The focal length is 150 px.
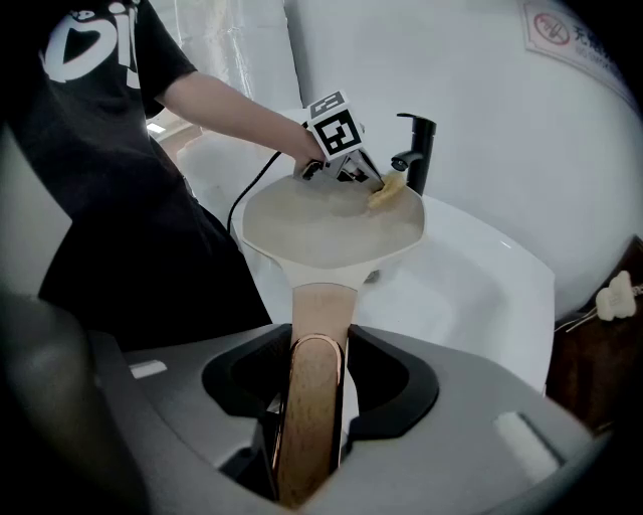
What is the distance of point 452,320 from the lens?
0.526 ft

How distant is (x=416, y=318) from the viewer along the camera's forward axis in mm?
177

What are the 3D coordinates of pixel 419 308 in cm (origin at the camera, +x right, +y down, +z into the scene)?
(13.5, 7.4, 18.3)

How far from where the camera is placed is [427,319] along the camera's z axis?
171 mm

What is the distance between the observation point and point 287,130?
0.643 ft

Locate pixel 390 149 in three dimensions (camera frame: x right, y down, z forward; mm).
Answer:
(189, -291, 350)

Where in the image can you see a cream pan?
(332, 223)

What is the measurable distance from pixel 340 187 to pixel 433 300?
0.28 m

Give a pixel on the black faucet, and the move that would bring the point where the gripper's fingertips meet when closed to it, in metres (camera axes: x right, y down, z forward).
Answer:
[415, 146], offset (0.176, -0.249, 0.108)

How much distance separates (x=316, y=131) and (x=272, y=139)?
0.07 meters

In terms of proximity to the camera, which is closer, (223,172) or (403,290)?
(403,290)

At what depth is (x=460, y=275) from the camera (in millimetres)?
189

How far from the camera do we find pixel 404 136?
29.7cm

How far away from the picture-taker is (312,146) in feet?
0.72

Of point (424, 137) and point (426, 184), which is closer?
point (424, 137)

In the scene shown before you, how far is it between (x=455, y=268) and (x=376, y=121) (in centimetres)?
41.7

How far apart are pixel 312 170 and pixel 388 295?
246 millimetres

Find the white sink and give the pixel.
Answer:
(472, 282)

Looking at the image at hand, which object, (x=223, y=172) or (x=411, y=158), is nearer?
(x=411, y=158)

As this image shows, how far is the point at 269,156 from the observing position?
17.01 inches
